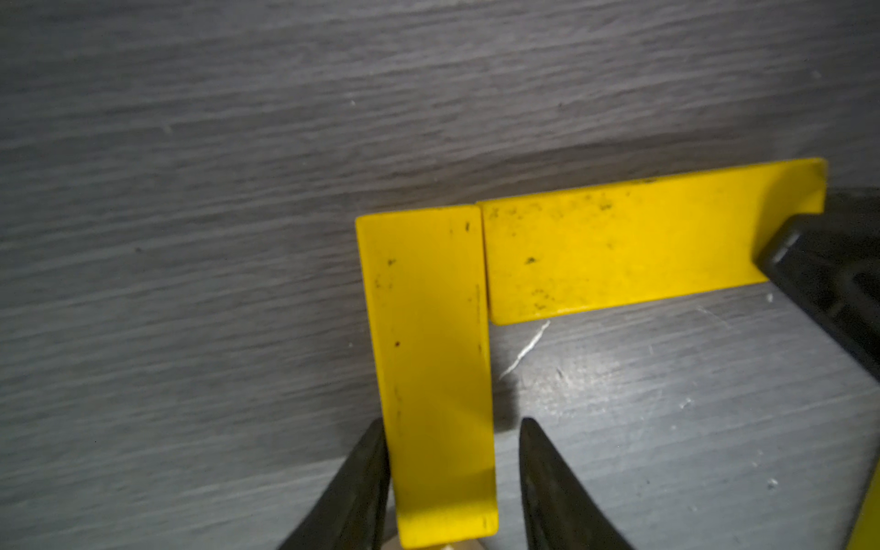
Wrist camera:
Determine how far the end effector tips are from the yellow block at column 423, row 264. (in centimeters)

around 5.9 cm

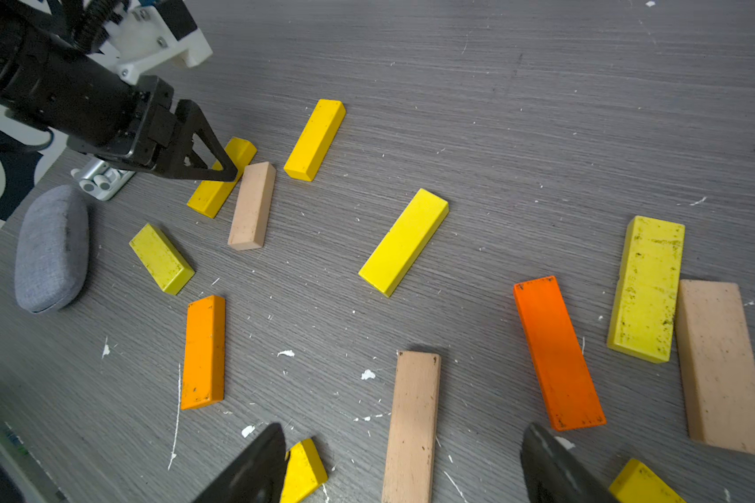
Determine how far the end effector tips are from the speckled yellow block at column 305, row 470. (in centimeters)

around 15.1 cm

